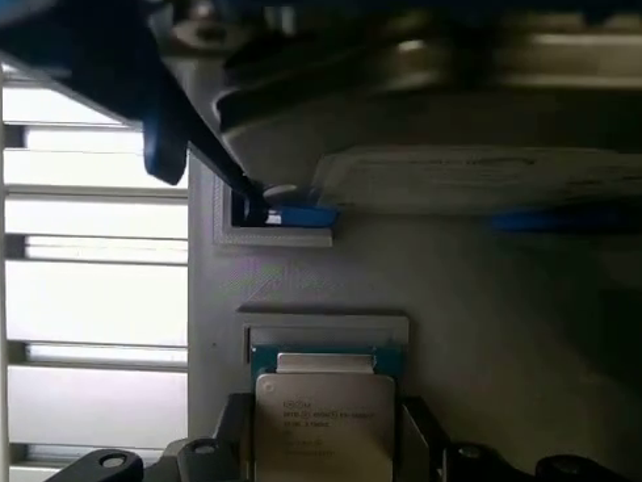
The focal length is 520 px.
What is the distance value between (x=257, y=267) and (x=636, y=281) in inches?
5.10

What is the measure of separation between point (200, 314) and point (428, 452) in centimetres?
9.4

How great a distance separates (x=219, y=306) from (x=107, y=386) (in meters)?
0.055

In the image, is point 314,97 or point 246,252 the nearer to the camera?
point 314,97

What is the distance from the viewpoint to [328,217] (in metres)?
0.171

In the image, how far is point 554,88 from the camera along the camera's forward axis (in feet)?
0.121

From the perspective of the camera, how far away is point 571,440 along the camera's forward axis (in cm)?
18.5

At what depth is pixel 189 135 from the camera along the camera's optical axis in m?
0.061

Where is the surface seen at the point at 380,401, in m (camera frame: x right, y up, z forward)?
(0.016, -0.044, 0.140)

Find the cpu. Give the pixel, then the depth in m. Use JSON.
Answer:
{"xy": [323, 434], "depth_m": 0.139}

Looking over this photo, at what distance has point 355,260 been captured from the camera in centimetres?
17.9

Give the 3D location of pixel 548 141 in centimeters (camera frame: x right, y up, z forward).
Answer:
(2.2, 1.0, 5.3)

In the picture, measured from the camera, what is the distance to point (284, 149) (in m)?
0.058

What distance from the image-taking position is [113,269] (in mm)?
183

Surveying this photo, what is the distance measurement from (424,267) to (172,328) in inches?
3.65

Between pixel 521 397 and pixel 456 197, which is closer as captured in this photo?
pixel 456 197

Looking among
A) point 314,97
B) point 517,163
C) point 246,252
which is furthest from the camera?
point 246,252

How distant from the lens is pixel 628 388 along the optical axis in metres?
0.174
